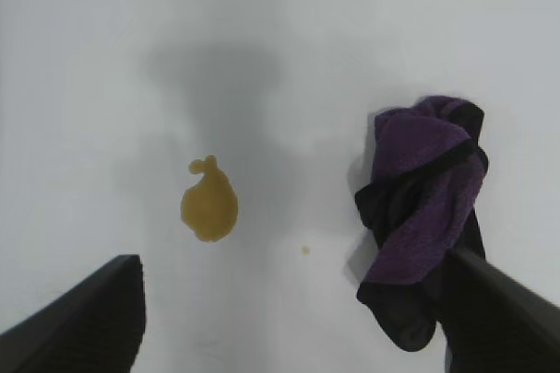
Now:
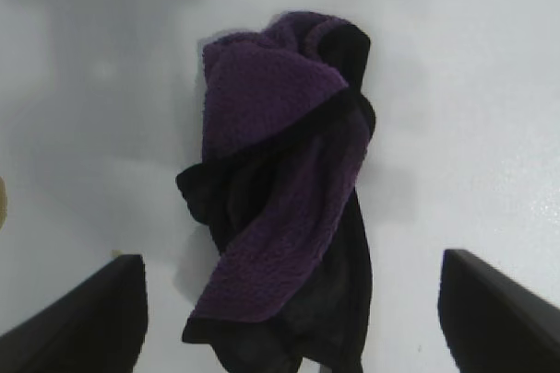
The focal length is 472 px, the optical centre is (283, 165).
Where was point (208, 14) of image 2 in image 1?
[375, 97]
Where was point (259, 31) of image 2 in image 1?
[410, 107]
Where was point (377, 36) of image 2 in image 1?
[488, 110]
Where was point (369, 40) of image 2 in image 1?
[483, 112]
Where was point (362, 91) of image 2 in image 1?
[478, 144]
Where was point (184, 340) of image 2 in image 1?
[358, 297]
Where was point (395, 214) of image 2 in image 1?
[503, 230]
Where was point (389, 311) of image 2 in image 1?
hidden
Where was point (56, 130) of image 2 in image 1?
[274, 167]
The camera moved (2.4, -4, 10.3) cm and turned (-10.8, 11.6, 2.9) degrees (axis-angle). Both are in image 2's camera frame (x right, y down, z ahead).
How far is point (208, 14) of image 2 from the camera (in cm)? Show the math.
In image 1: (375, 97)
Lens distortion: small
Corrected for the turn = (375, 97) rotated by (10.8, -11.6, -2.9) degrees = (274, 2)
Shift in x = 274 - 208 = 66 px
Pixels from centre = 274 - 283 = -9 px
Depth = (focal length * move right - pixels from centre * move ahead) / shift = (472 * 2.4 - (-9) * 10.3) / 66 = (1132.8 - (-92.7)) / 66 = 1225.5 / 66 = 18.6 cm
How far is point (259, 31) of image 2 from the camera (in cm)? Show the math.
In image 1: (410, 107)
Lens distortion: small
Corrected for the turn = (410, 107) rotated by (10.8, -11.6, -2.9) degrees = (309, 13)
Shift in x = 309 - 259 = 50 px
Pixels from centre = 309 - 283 = 26 px
Depth = (focal length * move right - pixels from centre * move ahead) / shift = (472 * 2.4 - 26 * 10.3) / 50 = (1132.8 - 267.8) / 50 = 865 / 50 = 17.3 cm
